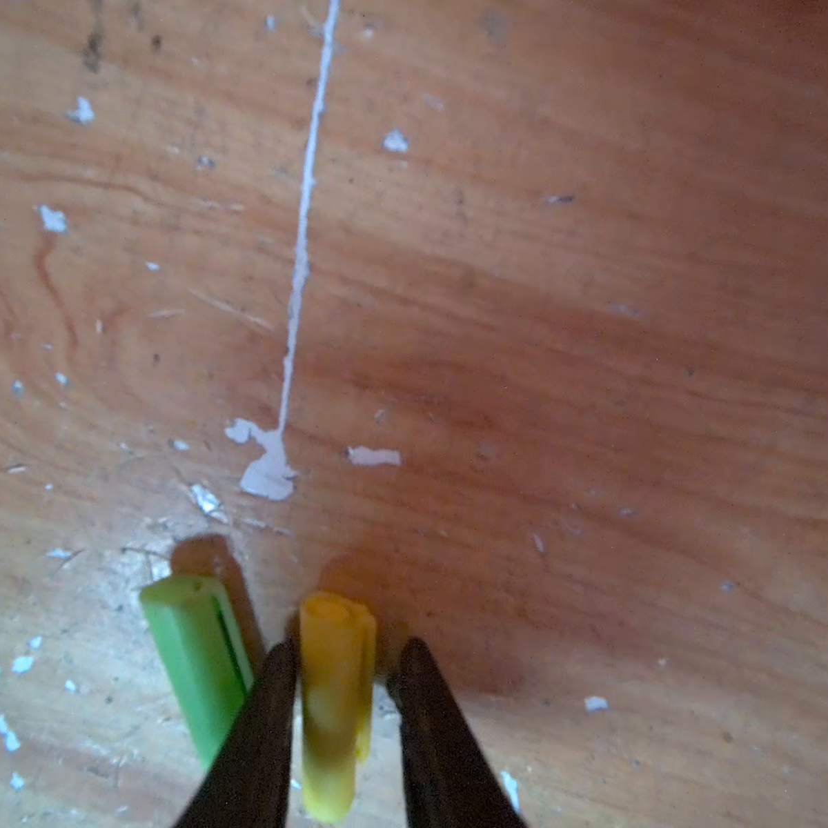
gripper close to the green pen cap at pixel (196, 660): should it move right or left to line up? left
The yellow pen cap at pixel (336, 688) stays where it is. Does the green pen cap at pixel (196, 660) need to be moved left or right to reach it? right
